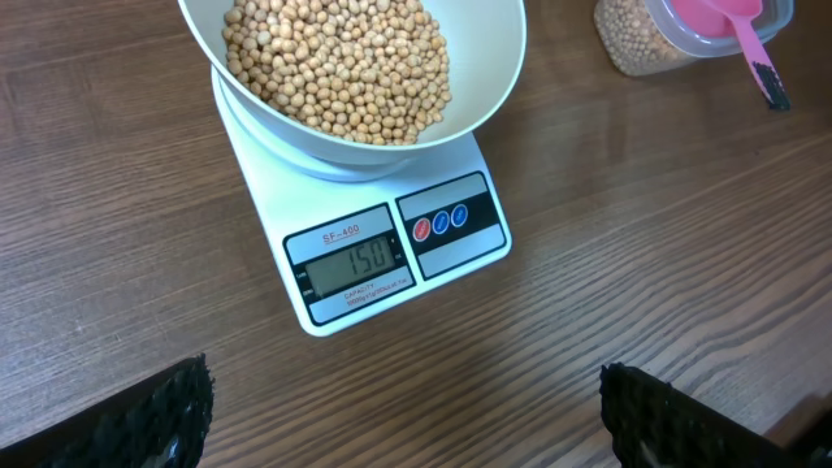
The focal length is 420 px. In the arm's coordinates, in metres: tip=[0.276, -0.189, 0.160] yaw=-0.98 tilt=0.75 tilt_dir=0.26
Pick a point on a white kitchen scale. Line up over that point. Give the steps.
White kitchen scale: pixel (382, 229)
Where the gripper would land: (331, 354)
Gap right in the image: about 0.025 m
Gap up in the image: about 0.076 m
Image right, in the arm's axes = (cos(yaw), sin(yaw)) = (cos(-0.98), sin(-0.98)) = (0.557, -0.830)
Image up, in the arm's axes = (-sin(yaw), cos(yaw)) = (0.830, 0.557)
Move = gap right * image right + gap up * image up = 0.025 * (0.557, -0.830) + 0.076 * (0.830, 0.557) = (0.077, 0.022) m
Goal = tip + move = (0.276, -0.189) + (0.077, 0.022) = (0.353, -0.167) m
Length of the move = sqrt(0.077^2 + 0.022^2) = 0.080 m
Lined up to begin with (within 0.02 m)? 0.080 >= 0.02, so no
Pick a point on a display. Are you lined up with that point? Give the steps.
Display: pixel (362, 260)
Where the gripper would land: (331, 354)
Gap right in the image: about 0.013 m
Gap up in the image: about 0.057 m
Image right, in the arm's axes = (cos(yaw), sin(yaw)) = (cos(-0.98), sin(-0.98)) = (0.557, -0.830)
Image up, in the arm's axes = (-sin(yaw), cos(yaw)) = (0.830, 0.557)
Move = gap right * image right + gap up * image up = 0.013 * (0.557, -0.830) + 0.057 * (0.830, 0.557) = (0.055, 0.021) m
Goal = tip + move = (0.276, -0.189) + (0.055, 0.021) = (0.331, -0.168) m
Length of the move = sqrt(0.055^2 + 0.021^2) = 0.059 m
Lined up (within 0.02 m)? 0.059 >= 0.02, so no
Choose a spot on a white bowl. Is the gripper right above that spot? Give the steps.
White bowl: pixel (481, 24)
Where the gripper would land: (331, 354)
Gap right in the image: about 0.069 m
Gap up in the image: about 0.192 m
Image right, in the arm's axes = (cos(yaw), sin(yaw)) = (cos(-0.98), sin(-0.98)) = (0.557, -0.830)
Image up, in the arm's axes = (-sin(yaw), cos(yaw)) = (0.830, 0.557)
Move = gap right * image right + gap up * image up = 0.069 * (0.557, -0.830) + 0.192 * (0.830, 0.557) = (0.198, 0.050) m
Goal = tip + move = (0.276, -0.189) + (0.198, 0.050) = (0.474, -0.139) m
Length of the move = sqrt(0.198^2 + 0.050^2) = 0.204 m
Lined up (within 0.02 m)? 0.204 >= 0.02, so no
